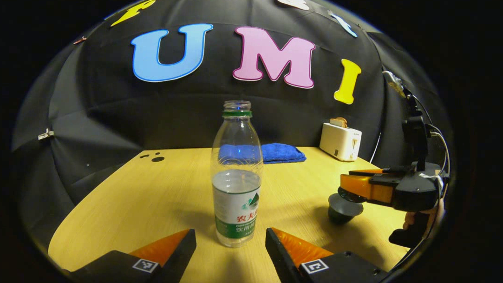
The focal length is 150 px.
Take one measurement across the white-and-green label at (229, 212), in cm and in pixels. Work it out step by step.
True size ≈ 5.2 cm
Opposite edges: (214, 212), (257, 212)
Size in the image = 257 - 214 = 43 px
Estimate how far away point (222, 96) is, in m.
0.484
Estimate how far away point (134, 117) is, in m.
0.468
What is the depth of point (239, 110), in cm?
13.1
